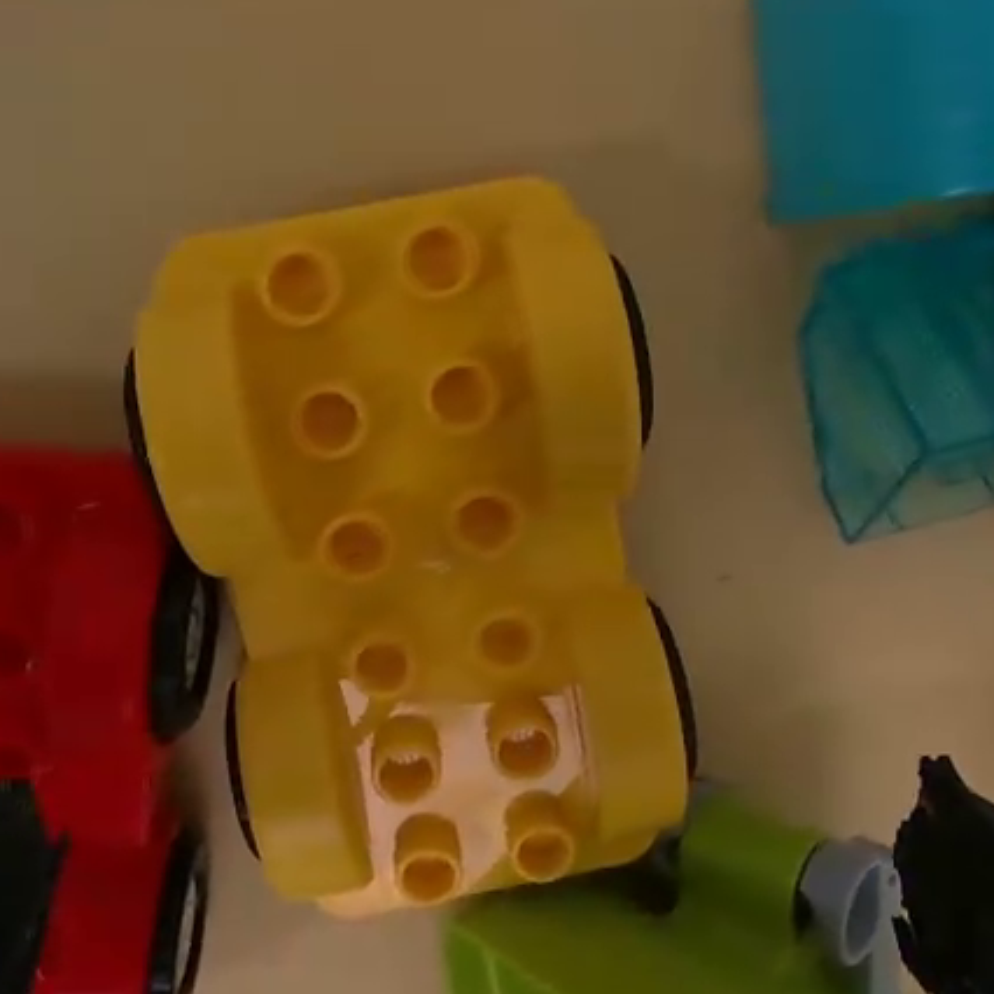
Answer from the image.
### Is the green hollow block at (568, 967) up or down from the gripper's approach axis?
Down.

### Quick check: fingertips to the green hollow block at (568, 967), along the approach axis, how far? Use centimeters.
1.6 cm.

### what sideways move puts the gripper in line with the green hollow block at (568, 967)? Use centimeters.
1.4 cm right.

